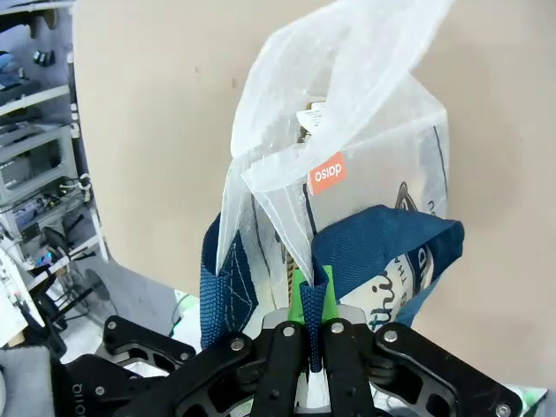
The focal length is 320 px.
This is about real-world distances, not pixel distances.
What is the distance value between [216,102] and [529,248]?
1.476ft

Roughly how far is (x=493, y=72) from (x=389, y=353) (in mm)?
320

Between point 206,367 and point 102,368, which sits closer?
point 206,367

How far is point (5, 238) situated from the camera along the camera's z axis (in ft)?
3.309

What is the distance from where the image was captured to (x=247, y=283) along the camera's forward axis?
0.443ft

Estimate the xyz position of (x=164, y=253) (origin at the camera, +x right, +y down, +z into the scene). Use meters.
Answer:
(-0.208, 0.083, 0.561)

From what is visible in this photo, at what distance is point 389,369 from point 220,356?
56mm

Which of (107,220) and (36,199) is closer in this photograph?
(107,220)

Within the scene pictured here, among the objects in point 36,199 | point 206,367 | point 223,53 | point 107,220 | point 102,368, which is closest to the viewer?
point 206,367

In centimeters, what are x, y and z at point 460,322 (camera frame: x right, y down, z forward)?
(26.3, 16.3, 39.1)

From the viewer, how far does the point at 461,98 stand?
0.950 feet

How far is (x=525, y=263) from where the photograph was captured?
0.322 m

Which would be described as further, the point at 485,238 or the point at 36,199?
the point at 36,199

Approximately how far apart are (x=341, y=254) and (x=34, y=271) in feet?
5.092

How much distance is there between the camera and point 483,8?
0.779 feet

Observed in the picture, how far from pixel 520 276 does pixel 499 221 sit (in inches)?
3.60

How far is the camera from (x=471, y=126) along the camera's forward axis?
0.297 meters

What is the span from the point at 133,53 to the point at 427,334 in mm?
619

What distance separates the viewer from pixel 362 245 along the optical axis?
16.5 centimetres

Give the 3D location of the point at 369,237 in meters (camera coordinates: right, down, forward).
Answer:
(0.049, 0.015, 0.168)

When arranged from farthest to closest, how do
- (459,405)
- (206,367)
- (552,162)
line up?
(552,162) → (206,367) → (459,405)

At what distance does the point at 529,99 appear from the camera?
254mm

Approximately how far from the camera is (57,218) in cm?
111.8
